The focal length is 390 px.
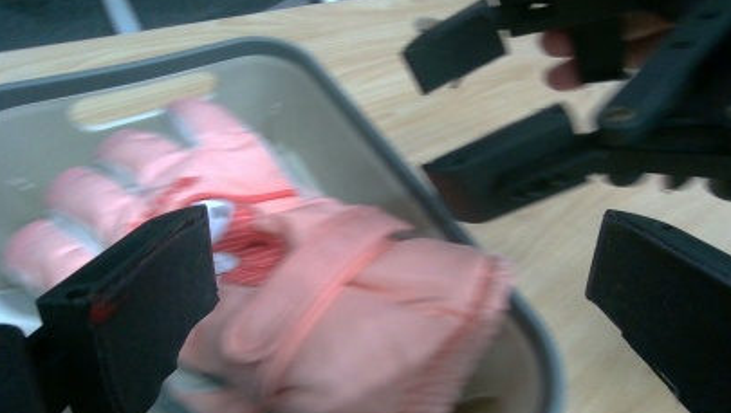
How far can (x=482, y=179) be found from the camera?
3.96 inches

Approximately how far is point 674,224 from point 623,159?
34.9cm

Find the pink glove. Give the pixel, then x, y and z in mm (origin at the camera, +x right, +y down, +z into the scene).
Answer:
[343,309], at (-7, 32, 121)

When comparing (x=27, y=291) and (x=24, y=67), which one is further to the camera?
(x=24, y=67)

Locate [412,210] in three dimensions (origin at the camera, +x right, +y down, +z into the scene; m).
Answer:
(0.025, 0.002, 0.209)

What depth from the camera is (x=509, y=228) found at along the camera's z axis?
315mm

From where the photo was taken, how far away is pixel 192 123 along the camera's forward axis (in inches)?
6.69

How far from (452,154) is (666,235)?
0.163 ft

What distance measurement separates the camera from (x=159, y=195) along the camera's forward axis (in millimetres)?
138

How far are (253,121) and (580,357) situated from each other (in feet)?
0.933

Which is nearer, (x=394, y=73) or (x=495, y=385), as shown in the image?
(x=495, y=385)

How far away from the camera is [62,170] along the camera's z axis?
230mm

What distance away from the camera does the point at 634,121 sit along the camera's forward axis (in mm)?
84

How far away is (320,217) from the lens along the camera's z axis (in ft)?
0.469

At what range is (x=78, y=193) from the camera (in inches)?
6.09

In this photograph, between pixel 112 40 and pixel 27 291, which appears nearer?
pixel 27 291

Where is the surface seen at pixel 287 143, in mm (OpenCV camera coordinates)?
(-61, -49, 306)
